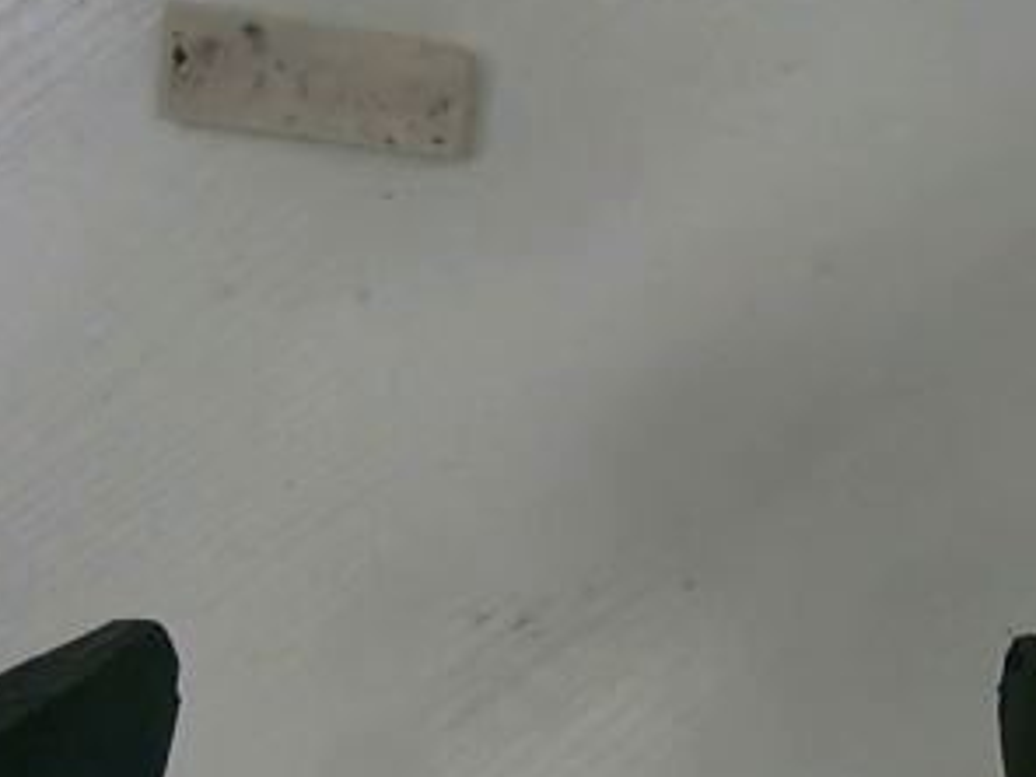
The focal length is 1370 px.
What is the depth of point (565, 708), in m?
0.288
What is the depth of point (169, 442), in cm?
26.1
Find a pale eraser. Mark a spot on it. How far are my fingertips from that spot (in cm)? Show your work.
Where the fingertips would meet: at (579, 657), depth ≈ 14.9 cm
Pale eraser: at (260, 75), depth ≈ 24.1 cm
Forward = object depth - fingertip depth = 24.1 - 14.9 = 9.2 cm
Right of the fingertips ≈ -6.0 cm
Down from the fingertips ≈ -9.2 cm
Total distance = √(forward² + right² + down²) = √(9.2² + (-6.0)² + (-9.2)²) = 14.3 cm
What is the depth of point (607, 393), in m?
0.275
